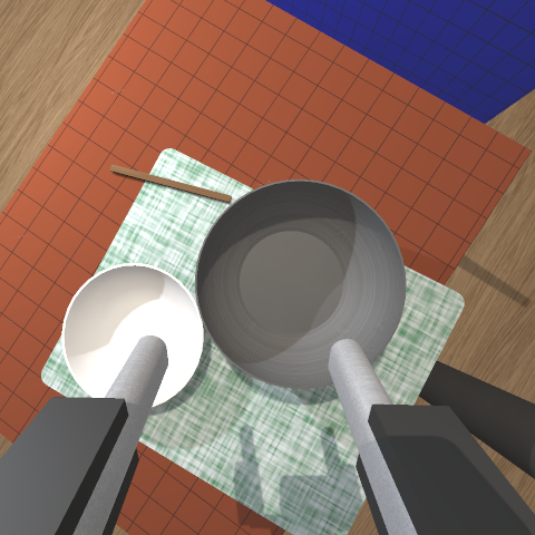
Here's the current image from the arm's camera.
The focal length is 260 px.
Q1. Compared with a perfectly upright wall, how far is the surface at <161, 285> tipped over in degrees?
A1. 54 degrees

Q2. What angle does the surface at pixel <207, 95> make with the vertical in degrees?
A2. 90 degrees

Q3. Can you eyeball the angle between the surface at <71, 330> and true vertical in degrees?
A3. 38 degrees

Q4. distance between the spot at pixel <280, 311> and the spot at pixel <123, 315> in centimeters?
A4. 20.9 centimetres

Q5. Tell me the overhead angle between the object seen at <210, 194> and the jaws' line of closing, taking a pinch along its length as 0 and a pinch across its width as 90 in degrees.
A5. 15 degrees

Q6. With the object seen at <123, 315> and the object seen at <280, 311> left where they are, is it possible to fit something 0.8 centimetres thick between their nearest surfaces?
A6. Yes

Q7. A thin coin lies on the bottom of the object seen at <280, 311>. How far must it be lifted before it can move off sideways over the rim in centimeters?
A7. 6.4 centimetres

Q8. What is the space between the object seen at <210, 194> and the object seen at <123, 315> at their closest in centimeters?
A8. 11.2 centimetres

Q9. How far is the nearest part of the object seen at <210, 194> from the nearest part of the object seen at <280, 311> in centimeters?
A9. 4.5 centimetres

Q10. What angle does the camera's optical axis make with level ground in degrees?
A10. 86 degrees

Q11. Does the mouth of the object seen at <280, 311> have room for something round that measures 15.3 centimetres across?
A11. Yes

